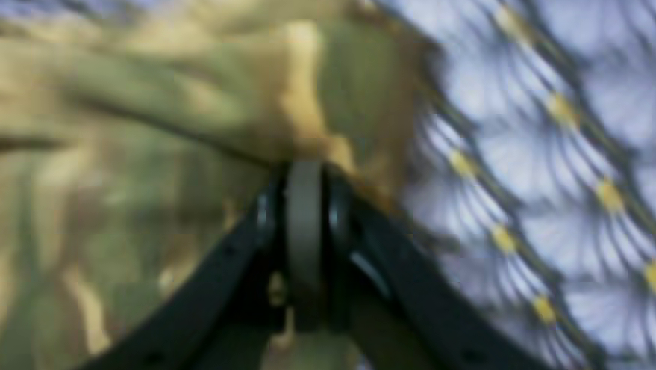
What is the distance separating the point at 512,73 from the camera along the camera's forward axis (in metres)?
0.11

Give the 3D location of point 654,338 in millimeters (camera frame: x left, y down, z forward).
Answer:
(-91, 43, 112)

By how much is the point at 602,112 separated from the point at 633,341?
6.6 cm

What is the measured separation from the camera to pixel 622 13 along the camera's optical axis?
102mm

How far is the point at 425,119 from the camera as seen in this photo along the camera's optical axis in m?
0.13

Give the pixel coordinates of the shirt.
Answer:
(64,193)

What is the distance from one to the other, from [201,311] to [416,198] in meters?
0.08

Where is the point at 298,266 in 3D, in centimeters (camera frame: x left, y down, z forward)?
(0.7, 1.9, 9.3)

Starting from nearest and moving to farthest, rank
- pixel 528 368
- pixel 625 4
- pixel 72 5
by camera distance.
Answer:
pixel 528 368
pixel 625 4
pixel 72 5

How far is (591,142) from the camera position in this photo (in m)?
0.11

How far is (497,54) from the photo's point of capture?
0.12 meters

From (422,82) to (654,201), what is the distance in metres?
0.07

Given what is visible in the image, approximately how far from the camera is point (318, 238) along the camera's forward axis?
3.69 inches

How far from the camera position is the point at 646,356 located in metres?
0.11

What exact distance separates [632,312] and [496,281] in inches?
1.40

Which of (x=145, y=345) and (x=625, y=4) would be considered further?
(x=625, y=4)

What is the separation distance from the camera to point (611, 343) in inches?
4.62

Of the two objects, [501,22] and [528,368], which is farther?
[501,22]
